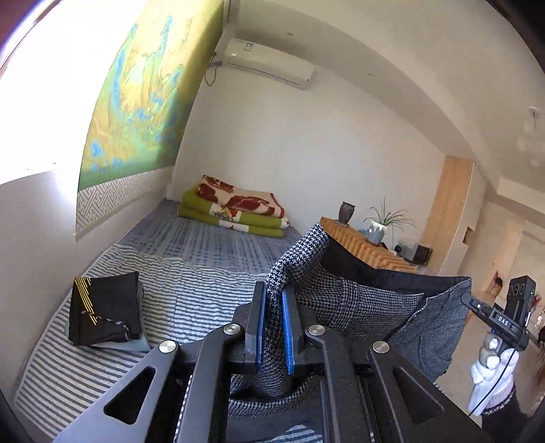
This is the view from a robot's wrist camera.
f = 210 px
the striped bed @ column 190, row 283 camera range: 0.810 m
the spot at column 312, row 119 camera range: 2.021 m
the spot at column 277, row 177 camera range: 2.127 m
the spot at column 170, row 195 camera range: 1.899 m
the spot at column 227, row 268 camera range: 1.046 m
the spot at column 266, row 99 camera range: 1.835 m
